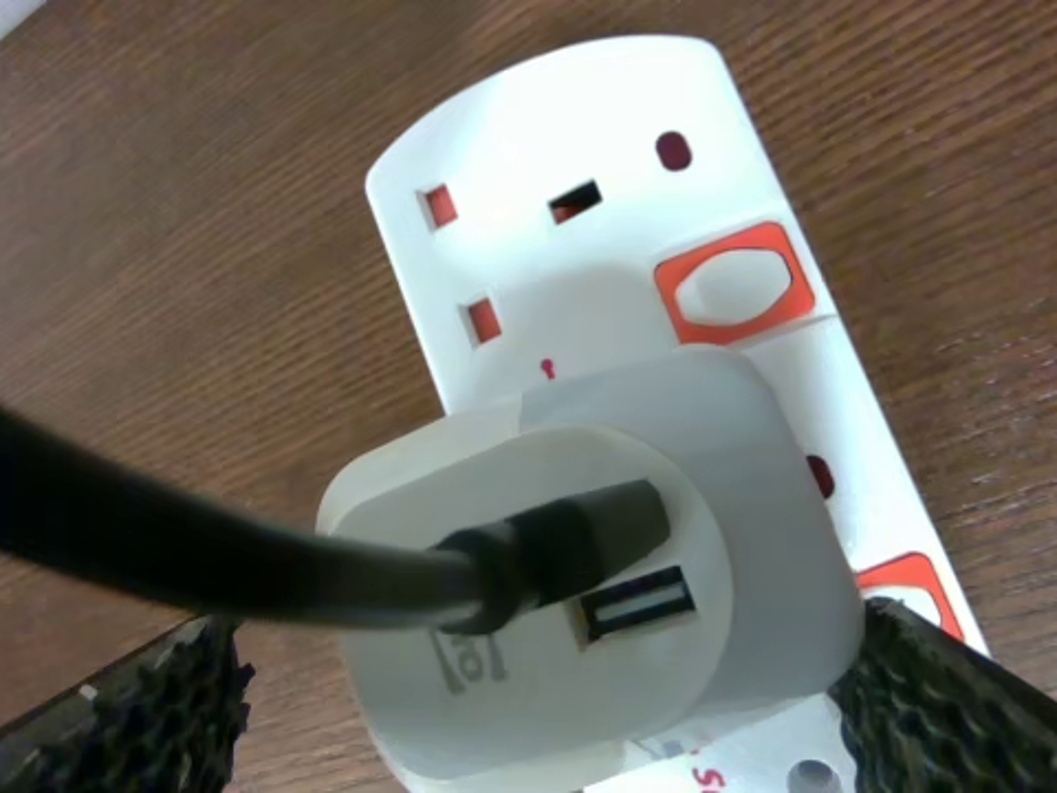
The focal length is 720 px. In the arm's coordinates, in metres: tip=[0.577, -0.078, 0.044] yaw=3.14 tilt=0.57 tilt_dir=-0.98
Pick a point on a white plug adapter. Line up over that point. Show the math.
White plug adapter: at (527, 708)
Where the gripper would land: (531, 656)
Error right in the picture: about 0.004 m
Error up in the picture: about -0.002 m
Picture right, in the arm's axes = (cos(yaw), sin(yaw)) = (cos(3.14), sin(3.14)) = (-1.000, 0.002)
Picture up, in the arm's axes = (-sin(yaw), cos(yaw)) = (-0.002, -1.000)
Move = error right * picture right + error up * picture up = 0.004 * (-1.000, 0.002) + (-0.002) * (-0.002, -1.000) = (-0.004, 0.002) m
New position = tip + move = (0.577, -0.078) + (-0.004, 0.002) = (0.573, -0.076) m
Distance to move = sqrt((-0.004)^2 + 0.002^2) = 0.004 m
Lined up before moving (within 0.02 m)? 0.004 < 0.02, so yes
